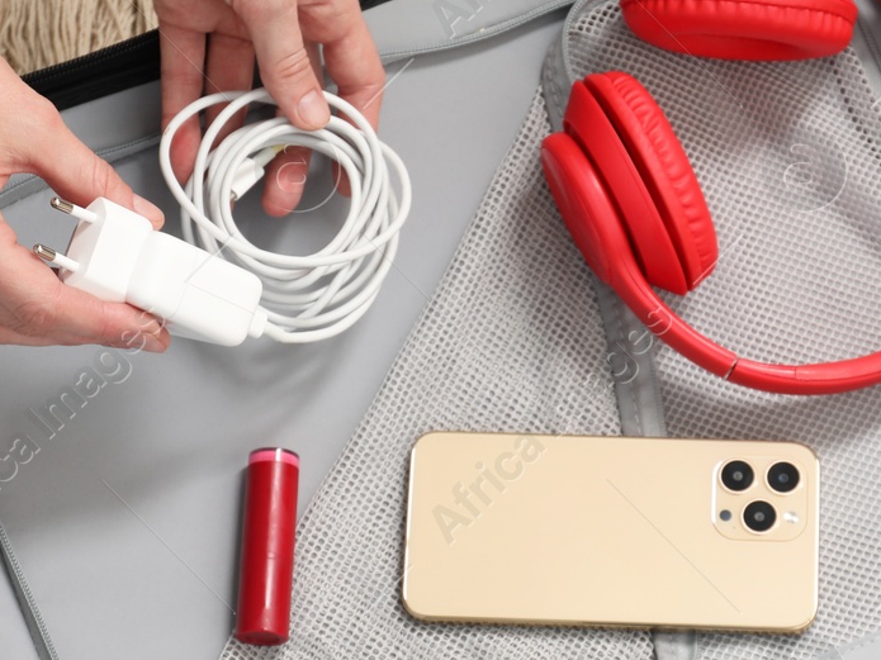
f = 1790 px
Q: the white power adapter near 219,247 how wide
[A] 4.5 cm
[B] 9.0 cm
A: [B]
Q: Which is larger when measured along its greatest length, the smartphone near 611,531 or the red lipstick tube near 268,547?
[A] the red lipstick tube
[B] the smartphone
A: [B]
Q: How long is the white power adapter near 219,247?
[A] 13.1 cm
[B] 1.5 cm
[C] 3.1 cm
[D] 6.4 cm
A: [A]
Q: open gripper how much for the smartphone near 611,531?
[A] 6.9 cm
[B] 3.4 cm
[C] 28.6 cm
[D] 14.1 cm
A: [A]
